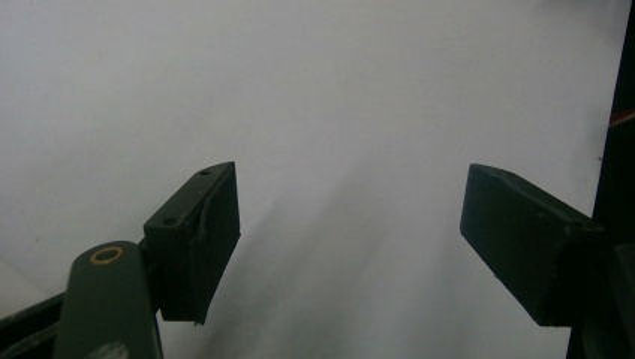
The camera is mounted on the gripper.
**Compare the depth of the point at (x=417, y=72) and the point at (x=41, y=168); which is closer to the camera?**
The point at (x=41, y=168)

**Does the point at (x=337, y=180) or the point at (x=527, y=87) sit farther from the camera?**
The point at (x=527, y=87)

**How far do you reckon the point at (x=490, y=169) is from the point at (x=417, y=72)? No need to be exact.**
About 4 inches

**Which object, the point at (x=210, y=120) or the point at (x=601, y=302), has more distance to the camera?**
The point at (x=210, y=120)

**Please report the distance between the lens and the point at (x=490, y=169). No need to be exact.**
About 4 inches

**The point at (x=601, y=302) from the point at (x=337, y=180), distance? No need to be exact.**
About 4 inches

**Now find how far the point at (x=527, y=87) is from the point at (x=210, y=120). No need to be exact.**
About 7 inches

